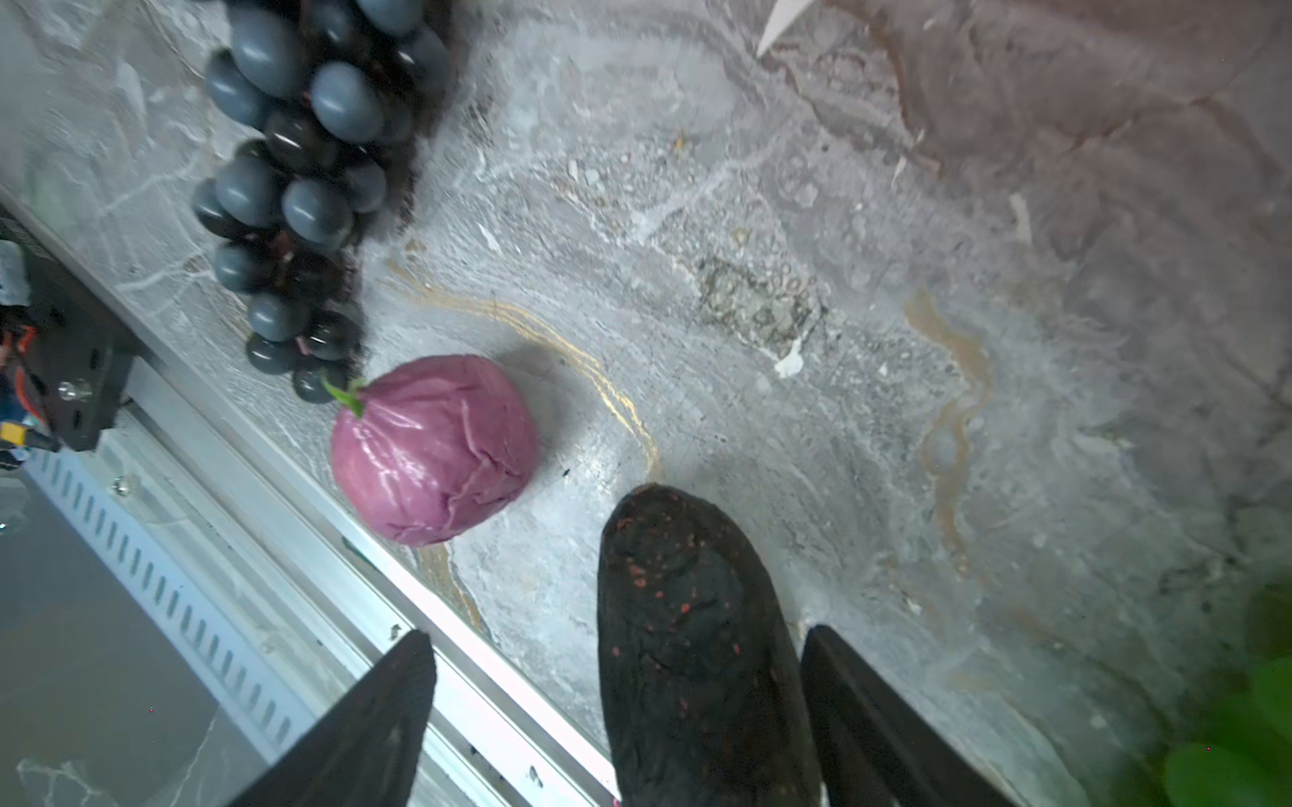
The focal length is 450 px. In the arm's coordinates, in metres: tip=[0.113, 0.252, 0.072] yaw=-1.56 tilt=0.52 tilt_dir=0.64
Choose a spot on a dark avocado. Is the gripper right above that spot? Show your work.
Dark avocado: pixel (691, 630)
Where the gripper would land: (628, 619)
Error right in the image ≈ 0.015 m
Error up in the image ≈ 0.000 m
Image right, in the arm's axes = (cos(yaw), sin(yaw)) = (cos(-1.56), sin(-1.56)) = (0.011, -1.000)
Image up, in the arm's axes = (-sin(yaw), cos(yaw)) = (1.000, 0.011)
Move = error right * image right + error up * image up = 0.015 * (0.011, -1.000) + 0.000 * (1.000, 0.011) = (0.000, -0.015) m
Target = tip + move = (0.113, 0.252) + (0.000, -0.015) = (0.113, 0.237) m
Distance to move = sqrt(0.000^2 + (-0.015)^2) = 0.015 m
Lined up (within 0.02 m)? 0.015 < 0.02, so yes
